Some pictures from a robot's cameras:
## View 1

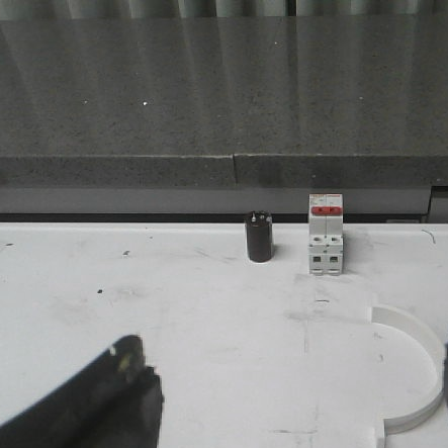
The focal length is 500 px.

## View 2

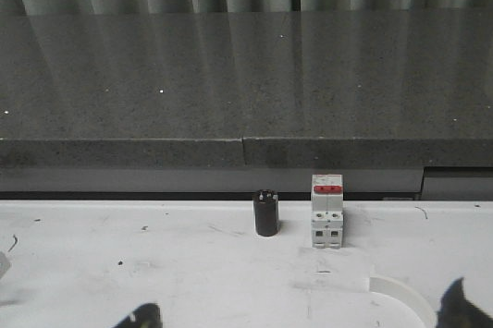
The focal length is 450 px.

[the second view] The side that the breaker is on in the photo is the right.
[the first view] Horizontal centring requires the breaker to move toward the left.
